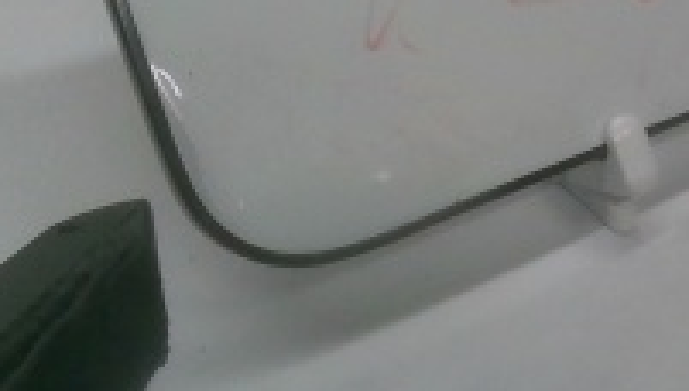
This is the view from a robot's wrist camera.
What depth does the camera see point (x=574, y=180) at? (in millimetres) 227 millimetres
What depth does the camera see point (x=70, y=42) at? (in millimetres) 301 millimetres
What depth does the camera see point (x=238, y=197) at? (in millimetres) 174 millimetres
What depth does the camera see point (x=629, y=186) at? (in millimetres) 206 millimetres
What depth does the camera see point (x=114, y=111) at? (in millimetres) 268 millimetres
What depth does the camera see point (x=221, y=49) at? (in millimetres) 174 millimetres
